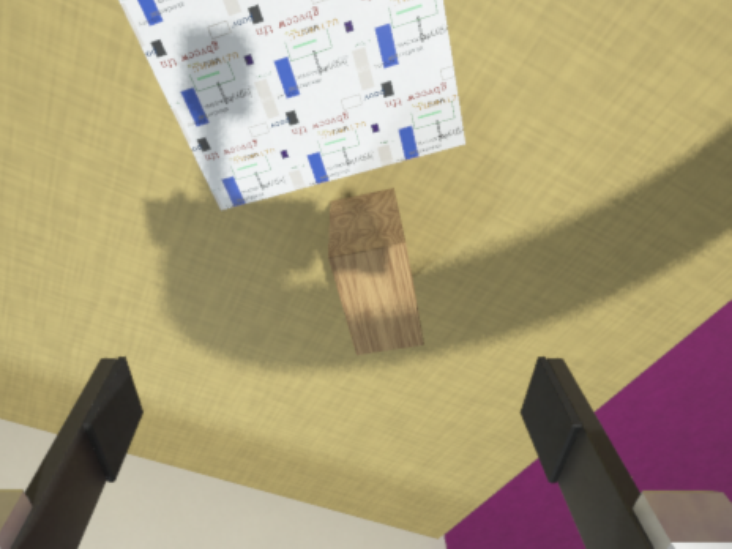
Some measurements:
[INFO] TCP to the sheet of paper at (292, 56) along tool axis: 26.9 centimetres
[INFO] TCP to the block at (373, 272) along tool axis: 18.3 centimetres
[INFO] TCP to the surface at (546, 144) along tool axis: 26.6 centimetres
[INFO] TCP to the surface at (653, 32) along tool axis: 26.4 centimetres
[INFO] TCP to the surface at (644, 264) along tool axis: 26.6 centimetres
